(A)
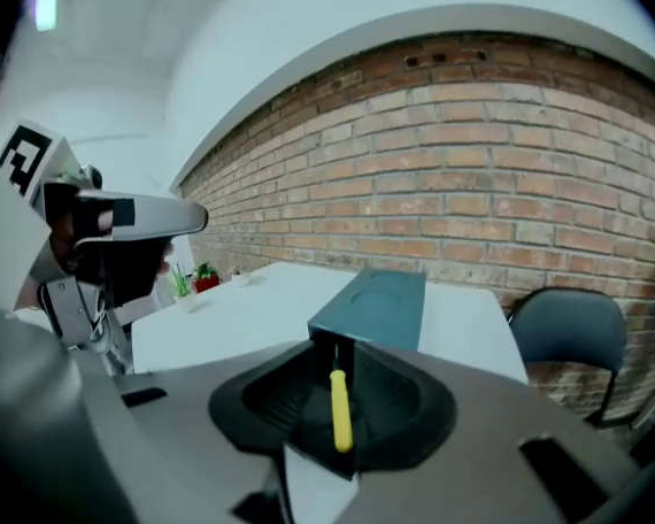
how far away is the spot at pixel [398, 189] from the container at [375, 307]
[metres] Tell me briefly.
About 0.331 m, straight-line.
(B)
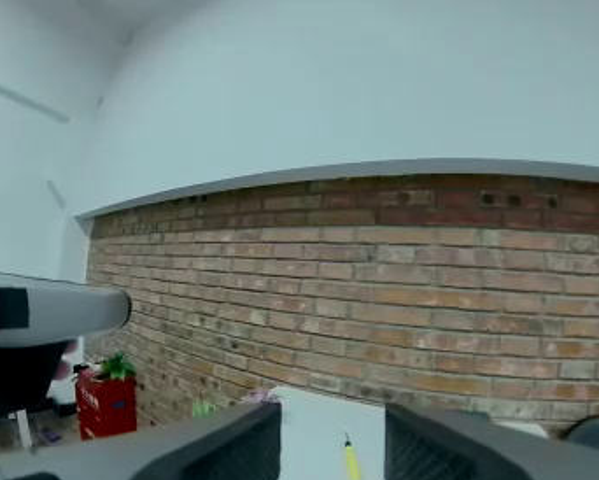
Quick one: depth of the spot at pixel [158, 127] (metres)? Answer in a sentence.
It's 1.206 m away.
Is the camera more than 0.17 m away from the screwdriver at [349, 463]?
Yes.
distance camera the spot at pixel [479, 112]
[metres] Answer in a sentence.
The spot at pixel [479, 112] sits about 0.558 m away.
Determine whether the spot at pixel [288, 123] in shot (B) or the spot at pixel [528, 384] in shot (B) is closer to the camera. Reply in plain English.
The spot at pixel [528, 384] in shot (B), by the look of it.
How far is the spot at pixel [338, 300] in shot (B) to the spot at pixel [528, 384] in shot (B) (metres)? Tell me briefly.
Somewhere around 0.585 m.
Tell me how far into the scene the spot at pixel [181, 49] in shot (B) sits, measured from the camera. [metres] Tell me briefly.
Somewhere near 1.334 m.
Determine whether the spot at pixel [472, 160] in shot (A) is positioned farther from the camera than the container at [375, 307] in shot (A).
Yes.
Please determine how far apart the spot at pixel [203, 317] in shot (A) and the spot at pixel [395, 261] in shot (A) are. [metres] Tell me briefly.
Around 0.531 m.
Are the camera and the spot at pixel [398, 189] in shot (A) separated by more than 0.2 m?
Yes.
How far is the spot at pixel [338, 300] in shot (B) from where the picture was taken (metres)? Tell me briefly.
Roughly 0.768 m from the viewpoint.
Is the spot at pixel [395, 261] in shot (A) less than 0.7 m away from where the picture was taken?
Yes.
